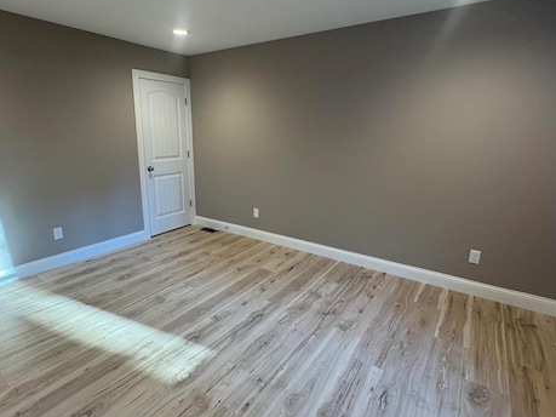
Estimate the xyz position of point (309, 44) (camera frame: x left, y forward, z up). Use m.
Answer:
(-0.33, 3.18, 1.74)

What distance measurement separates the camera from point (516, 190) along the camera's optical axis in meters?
2.47

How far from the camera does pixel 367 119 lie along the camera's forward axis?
3.01 metres

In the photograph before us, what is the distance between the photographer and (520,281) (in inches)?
102

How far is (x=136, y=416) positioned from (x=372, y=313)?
176cm

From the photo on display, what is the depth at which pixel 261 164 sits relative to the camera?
3.86 meters

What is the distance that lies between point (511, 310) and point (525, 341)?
1.33 ft

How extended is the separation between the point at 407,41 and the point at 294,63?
1159 millimetres

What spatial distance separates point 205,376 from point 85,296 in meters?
1.51

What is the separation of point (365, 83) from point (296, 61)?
0.84 m

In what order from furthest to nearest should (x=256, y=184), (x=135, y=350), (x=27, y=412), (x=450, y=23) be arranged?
(x=256, y=184), (x=450, y=23), (x=135, y=350), (x=27, y=412)

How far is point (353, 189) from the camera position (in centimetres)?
325

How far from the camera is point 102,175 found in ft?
11.3

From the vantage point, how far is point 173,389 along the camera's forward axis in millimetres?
1769

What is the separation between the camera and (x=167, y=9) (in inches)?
96.7

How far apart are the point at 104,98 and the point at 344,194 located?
284cm

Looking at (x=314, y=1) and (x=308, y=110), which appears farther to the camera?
(x=308, y=110)

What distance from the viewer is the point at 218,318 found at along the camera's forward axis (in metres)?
2.42

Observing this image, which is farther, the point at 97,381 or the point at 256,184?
the point at 256,184

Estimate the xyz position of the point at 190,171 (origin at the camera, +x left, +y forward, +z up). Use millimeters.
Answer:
(1293, 4493, 560)

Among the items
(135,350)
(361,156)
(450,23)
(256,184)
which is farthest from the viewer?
(256,184)

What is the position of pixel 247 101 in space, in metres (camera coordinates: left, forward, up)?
(0.38, 3.76, 1.34)

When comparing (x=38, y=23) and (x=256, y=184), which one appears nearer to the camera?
(x=38, y=23)
